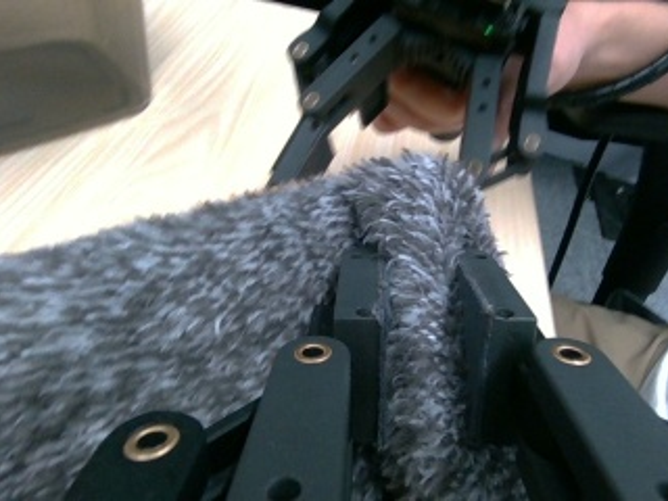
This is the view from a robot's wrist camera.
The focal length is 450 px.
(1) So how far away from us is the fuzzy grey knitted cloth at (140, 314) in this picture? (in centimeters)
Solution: 8.9
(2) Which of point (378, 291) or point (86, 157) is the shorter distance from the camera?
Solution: point (378, 291)
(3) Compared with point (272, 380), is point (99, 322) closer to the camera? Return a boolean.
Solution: False
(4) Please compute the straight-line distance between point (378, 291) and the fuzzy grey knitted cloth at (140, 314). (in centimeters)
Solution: 4.6
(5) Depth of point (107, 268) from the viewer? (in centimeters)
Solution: 9.1
